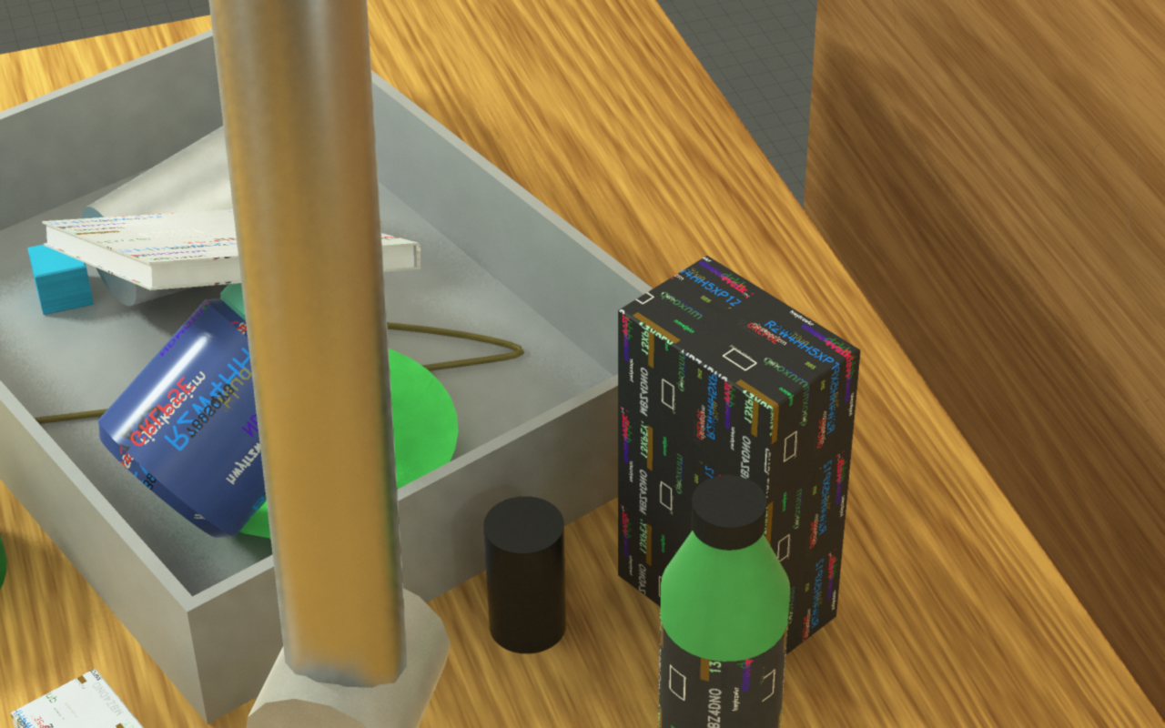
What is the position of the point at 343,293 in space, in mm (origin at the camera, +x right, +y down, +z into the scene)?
(-77, -23, 728)

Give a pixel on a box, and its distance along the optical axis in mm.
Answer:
(734, 415), 963 mm

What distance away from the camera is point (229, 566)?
110.6cm

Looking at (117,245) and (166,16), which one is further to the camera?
(166,16)

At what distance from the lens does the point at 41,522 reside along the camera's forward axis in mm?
1128

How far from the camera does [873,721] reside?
103.1cm

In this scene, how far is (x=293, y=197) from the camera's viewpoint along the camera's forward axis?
0.70 meters

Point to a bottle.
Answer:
(724, 615)

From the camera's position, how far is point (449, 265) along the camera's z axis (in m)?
1.28

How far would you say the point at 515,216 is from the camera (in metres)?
1.22

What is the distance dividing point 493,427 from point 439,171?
17.4cm

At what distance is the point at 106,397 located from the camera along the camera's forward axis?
1.20 m

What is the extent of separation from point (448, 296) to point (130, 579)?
29.5 cm

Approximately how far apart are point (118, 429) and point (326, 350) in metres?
0.33

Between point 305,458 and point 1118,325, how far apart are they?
2.296 ft

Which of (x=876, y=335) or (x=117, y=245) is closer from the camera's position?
(x=117, y=245)

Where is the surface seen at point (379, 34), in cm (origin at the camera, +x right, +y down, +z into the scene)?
(-13.2, -21.5, 147.3)

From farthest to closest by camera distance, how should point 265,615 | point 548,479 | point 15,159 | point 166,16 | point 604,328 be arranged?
point 166,16 > point 15,159 > point 604,328 > point 548,479 > point 265,615

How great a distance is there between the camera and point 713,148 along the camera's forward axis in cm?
137.2
